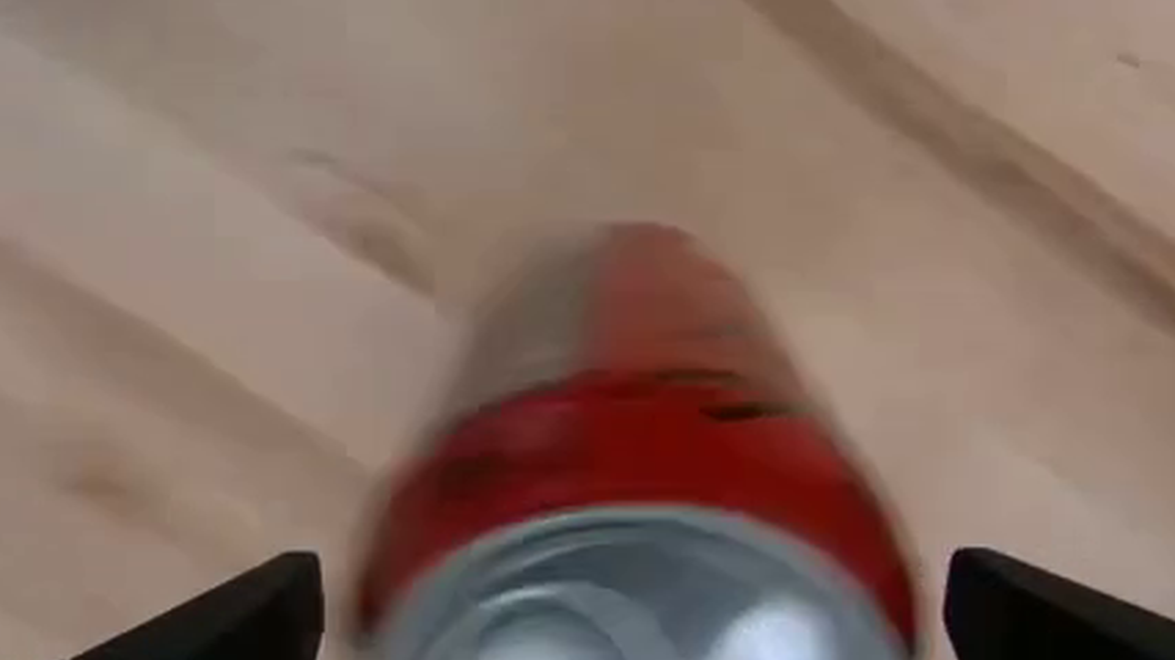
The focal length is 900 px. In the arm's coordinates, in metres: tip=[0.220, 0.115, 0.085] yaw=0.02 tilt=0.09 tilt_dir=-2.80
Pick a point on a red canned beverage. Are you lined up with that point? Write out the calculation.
Red canned beverage: pixel (637, 482)
Where the gripper would land: (645, 578)
Offset right in the picture ≈ -0.001 m
Offset up in the picture ≈ 0.025 m
Picture right, in the arm's axes = (cos(yaw), sin(yaw)) = (cos(0.02), sin(0.02)) = (1.000, 0.020)
Picture up, in the arm's axes = (-sin(yaw), cos(yaw)) = (-0.020, 1.000)
Move = offset right · picture right + offset up · picture up = -0.001 · (1.000, 0.020) + 0.025 · (-0.020, 1.000) = (-0.002, 0.025) m
Goal = tip + move = (0.220, 0.115) + (-0.002, 0.025) = (0.218, 0.140) m
Length of the move = √((-0.002)² + 0.025²) = 0.025 m
Lined up (within 0.02 m)? 0.025 ≥ 0.02, so no
